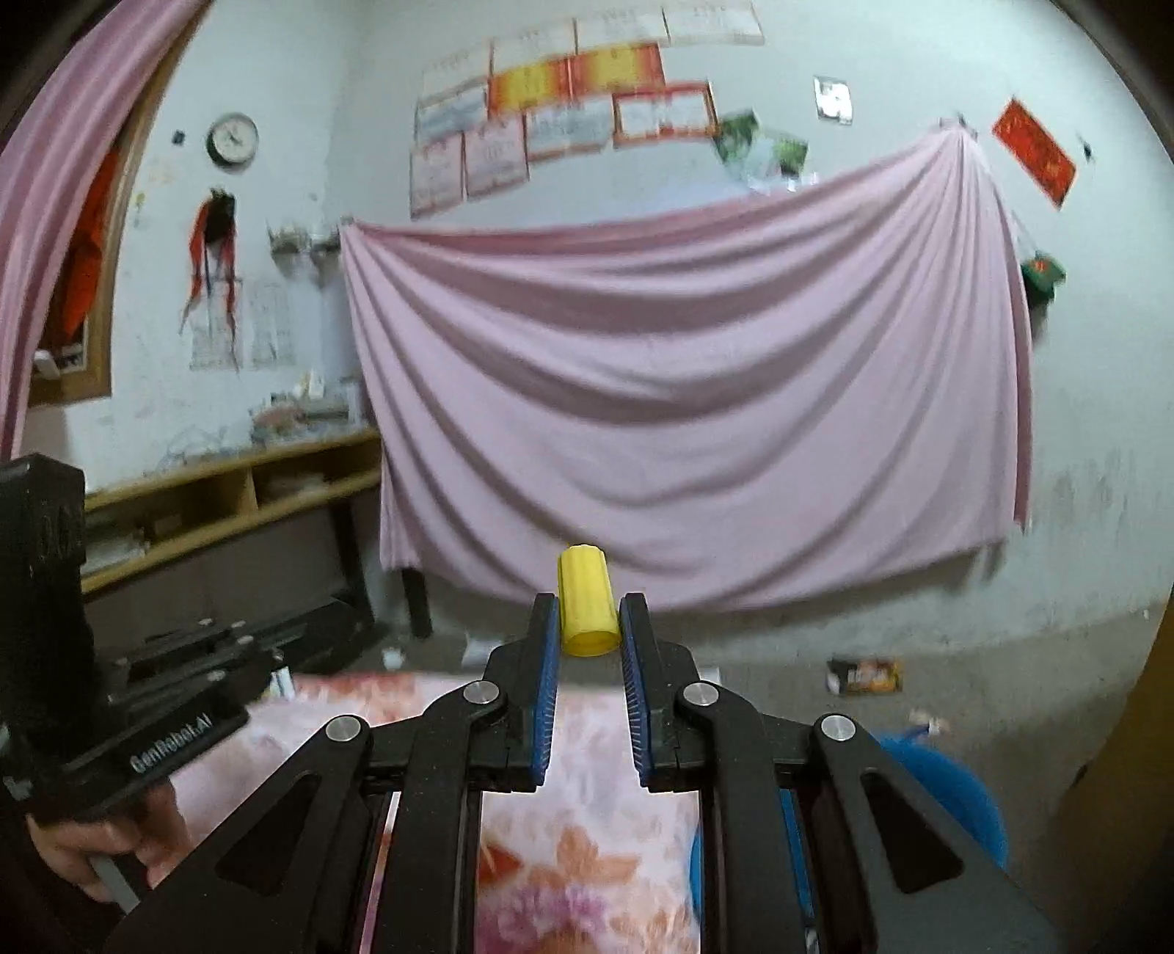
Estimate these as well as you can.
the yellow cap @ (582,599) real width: 1.4 cm
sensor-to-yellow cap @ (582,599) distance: 11.4 cm
